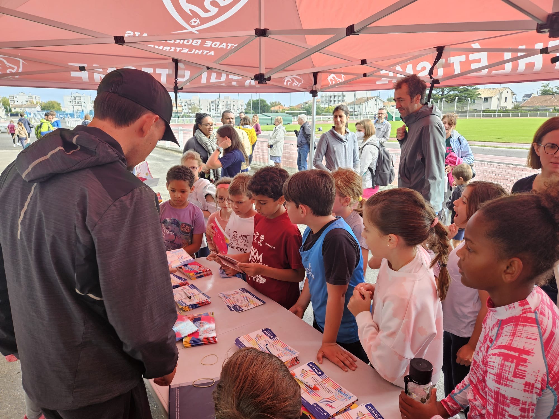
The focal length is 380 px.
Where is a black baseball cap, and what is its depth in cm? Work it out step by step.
Pixel: (141, 93)
Edges: (110, 71), (178, 143)
Span in the image = √((178 - 110)² + (143 - 71)²) = 99 px
Physical span ≈ 25.1 cm
Distance = focal length · physical span / span in the image = 380 · 25.1 / 99 = 96.3 cm
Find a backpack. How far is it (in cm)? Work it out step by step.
Pixel: (383, 167)
Edges: (382, 144), (383, 185)
Span in the image = √((383 - 382)² + (185 - 144)²) = 41 px
Physical span ≈ 45.0 cm
Distance = focal length · physical span / span in the image = 380 · 45.0 / 41 = 417.1 cm
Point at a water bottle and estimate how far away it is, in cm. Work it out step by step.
Pixel: (419, 380)
Edges: (418, 401), (419, 358)
Span in the image = √((419 - 418)² + (401 - 358)²) = 43 px
Physical span ≈ 10.8 cm
Distance = focal length · physical span / span in the image = 380 · 10.8 / 43 = 95.4 cm
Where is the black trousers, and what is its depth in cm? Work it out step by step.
Pixel: (451, 362)
Edges: (451, 392), (453, 334)
Span in the image = √((453 - 451)² + (392 - 334)²) = 58 px
Physical span ≈ 22.4 cm
Distance = focal length · physical span / span in the image = 380 · 22.4 / 58 = 146.8 cm
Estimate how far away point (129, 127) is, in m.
0.96
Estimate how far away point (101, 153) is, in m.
0.88
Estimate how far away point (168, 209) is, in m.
2.11
